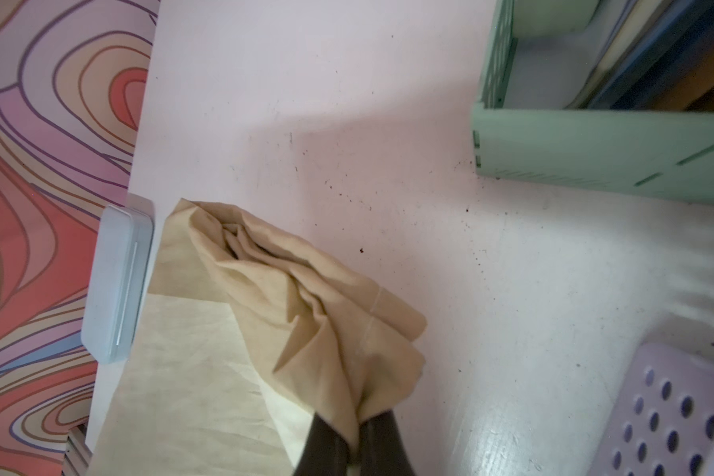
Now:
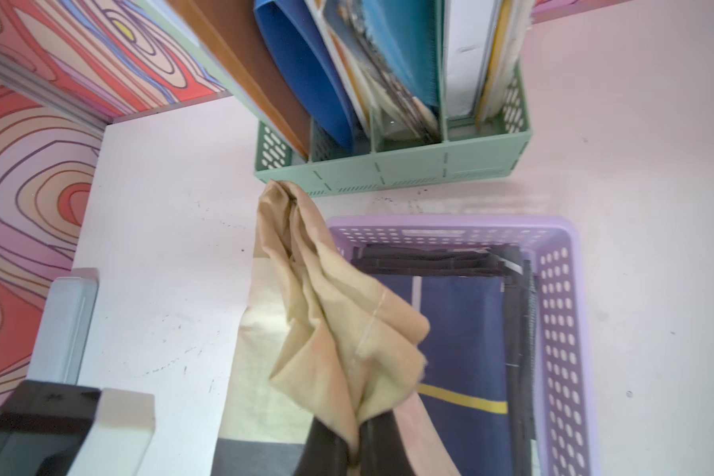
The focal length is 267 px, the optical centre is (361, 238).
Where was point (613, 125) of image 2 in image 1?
out of view
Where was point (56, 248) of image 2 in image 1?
[111, 159]
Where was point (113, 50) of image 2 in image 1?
out of view
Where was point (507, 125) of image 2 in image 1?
out of view
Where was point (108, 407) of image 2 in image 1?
moved
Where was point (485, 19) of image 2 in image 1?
out of view
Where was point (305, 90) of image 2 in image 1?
out of view
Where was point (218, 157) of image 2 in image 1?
[325, 51]
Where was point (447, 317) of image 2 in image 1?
out of view
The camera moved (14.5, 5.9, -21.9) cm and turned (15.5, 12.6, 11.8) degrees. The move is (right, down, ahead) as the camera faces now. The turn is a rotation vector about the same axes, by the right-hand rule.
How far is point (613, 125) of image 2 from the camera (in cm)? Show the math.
Match in image 1: out of view, so can't triangulate
Estimated depth ≈ 33.5 cm
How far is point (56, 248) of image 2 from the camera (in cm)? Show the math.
Match in image 1: (111, 159)
Lens distortion: small
With the camera's turn undone = (111, 159) rotated by (-15.5, -12.6, -11.8) degrees = (-30, 295)
Shift in x = -30 - 56 = -86 px
Pixels from centre = -30 - 361 = -391 px
Depth = (focal length · move right - pixels from centre · move ahead) / shift = (267 · 14.5 - (-391) · (-21.9)) / (-86) = (3871.5 - 8562.9) / (-86) = -4691.4 / (-86) = 54.6 cm
